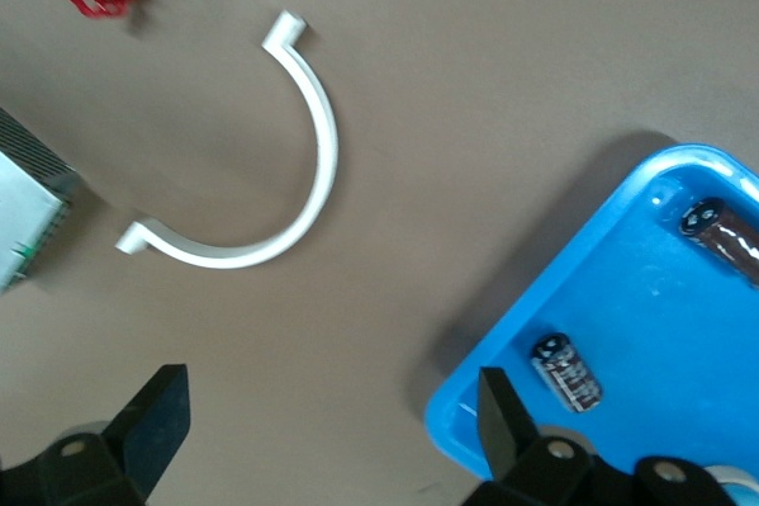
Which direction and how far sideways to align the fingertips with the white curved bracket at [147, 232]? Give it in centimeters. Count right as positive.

-13.7

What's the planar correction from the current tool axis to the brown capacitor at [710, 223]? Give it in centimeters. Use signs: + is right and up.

21.7, 4.1

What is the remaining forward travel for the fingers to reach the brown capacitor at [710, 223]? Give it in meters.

0.131

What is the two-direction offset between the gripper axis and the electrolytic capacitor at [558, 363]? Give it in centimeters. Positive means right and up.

13.7, -5.3

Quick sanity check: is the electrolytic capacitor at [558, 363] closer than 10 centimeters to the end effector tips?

no

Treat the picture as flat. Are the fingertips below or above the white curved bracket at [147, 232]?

below

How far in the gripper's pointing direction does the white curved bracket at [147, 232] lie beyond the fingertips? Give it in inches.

6.8

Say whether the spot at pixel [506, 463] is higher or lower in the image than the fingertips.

lower

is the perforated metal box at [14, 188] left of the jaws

yes

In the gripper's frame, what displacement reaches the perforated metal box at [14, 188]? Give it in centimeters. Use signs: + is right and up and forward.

-21.9, 6.1, 16.1

